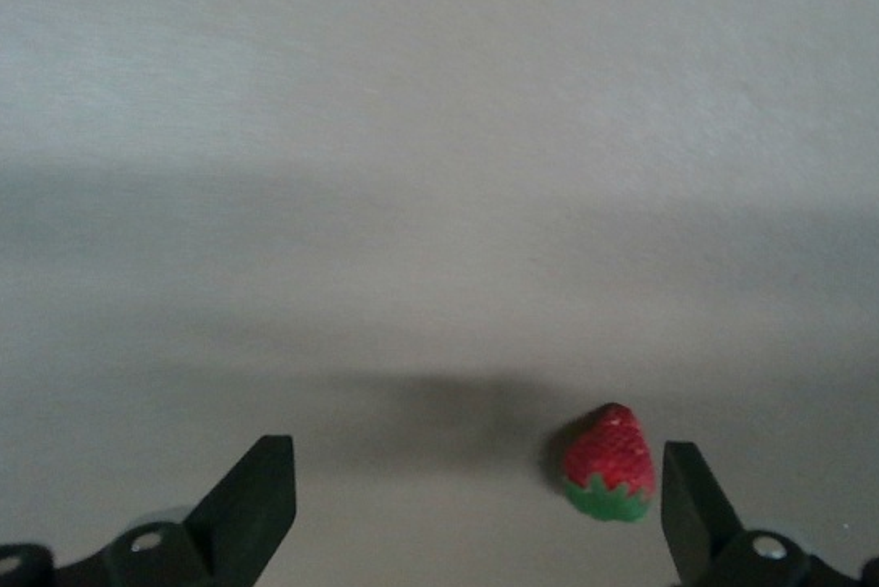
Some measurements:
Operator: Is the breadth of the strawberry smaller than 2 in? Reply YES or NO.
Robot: YES
